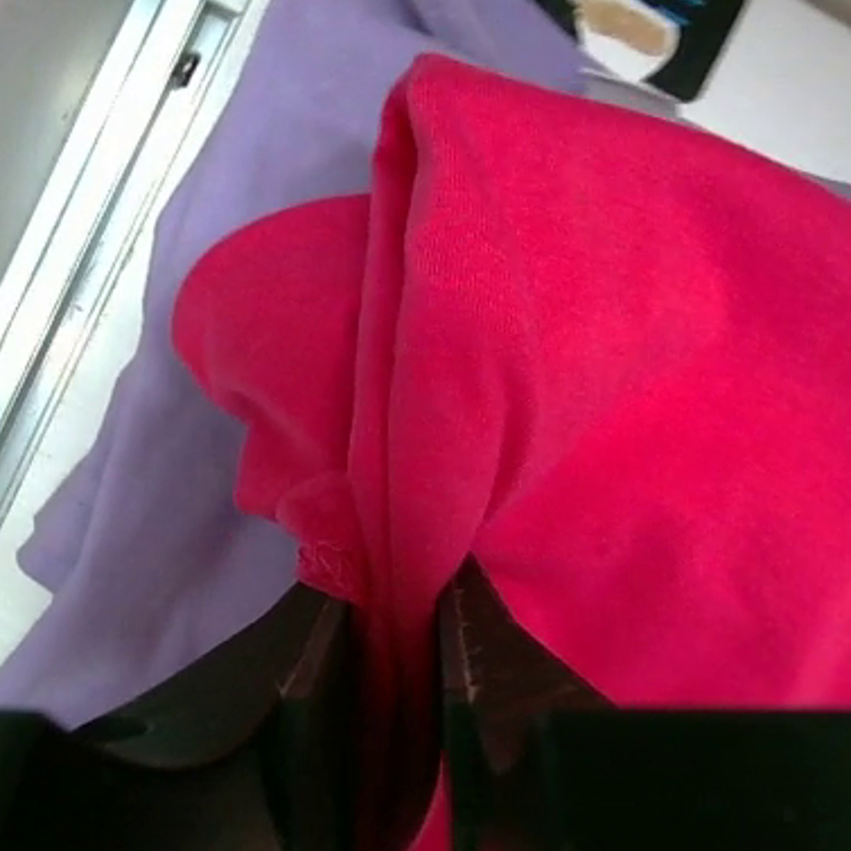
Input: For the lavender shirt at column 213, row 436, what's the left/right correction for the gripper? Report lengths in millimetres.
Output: left: 46mm
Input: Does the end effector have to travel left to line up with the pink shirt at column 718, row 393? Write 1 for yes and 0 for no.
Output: 0
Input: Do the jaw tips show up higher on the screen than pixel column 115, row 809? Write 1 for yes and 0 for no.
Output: 1
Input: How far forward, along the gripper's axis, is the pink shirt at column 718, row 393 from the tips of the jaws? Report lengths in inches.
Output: approximately 1.4in
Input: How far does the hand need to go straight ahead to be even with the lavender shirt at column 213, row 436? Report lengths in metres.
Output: approximately 0.054m
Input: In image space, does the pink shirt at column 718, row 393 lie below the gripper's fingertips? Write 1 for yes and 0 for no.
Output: 0
